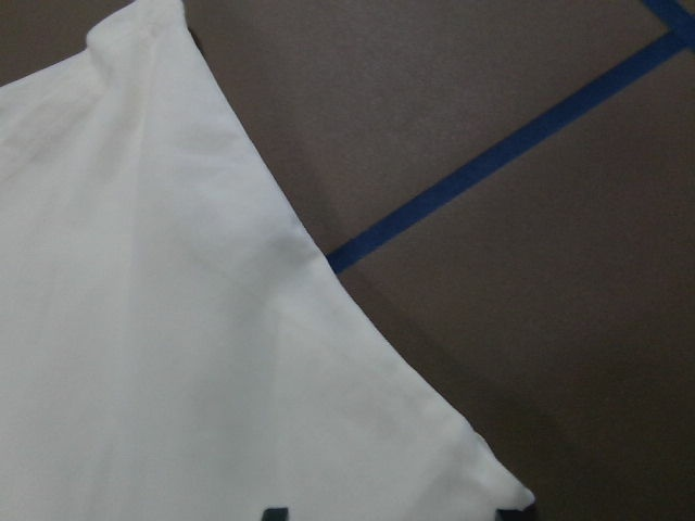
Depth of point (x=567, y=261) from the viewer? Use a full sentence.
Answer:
In this image, the depth of point (x=567, y=261) is roughly 19.5 centimetres.
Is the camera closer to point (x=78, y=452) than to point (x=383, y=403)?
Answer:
No.
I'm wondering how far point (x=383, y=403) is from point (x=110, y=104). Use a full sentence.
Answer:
The straight-line distance between point (x=110, y=104) and point (x=383, y=403) is 21.4 centimetres.
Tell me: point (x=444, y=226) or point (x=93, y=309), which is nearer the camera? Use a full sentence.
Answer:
Between point (x=93, y=309) and point (x=444, y=226), the nearer to the camera turns out to be point (x=444, y=226).
